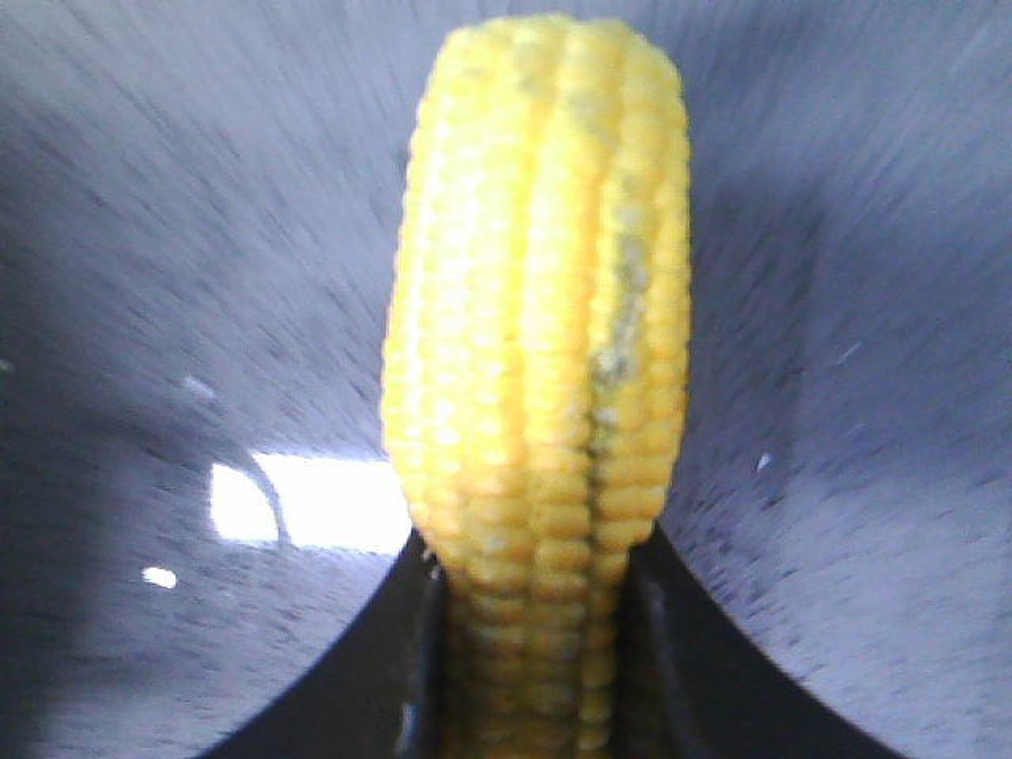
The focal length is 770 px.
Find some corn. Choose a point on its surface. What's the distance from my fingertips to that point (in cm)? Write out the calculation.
Where the fingertips would meet: at (516, 573), depth ~ 11.7 cm
Corn: at (532, 407), depth ~ 8.8 cm
Forward = object depth - fingertip depth = 8.8 - 11.7 = -2.9 cm
Right of the fingertips ~ 0.2 cm
Down from the fingertips ~ -2.7 cm
Straight-line distance = sqrt(forward**2 + right**2 + down**2) = sqrt((-2.9)**2 + 0.2**2 + (-2.7)**2) = 4.0 cm
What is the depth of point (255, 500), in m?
0.216
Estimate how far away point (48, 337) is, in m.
0.213
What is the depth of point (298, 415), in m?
0.215
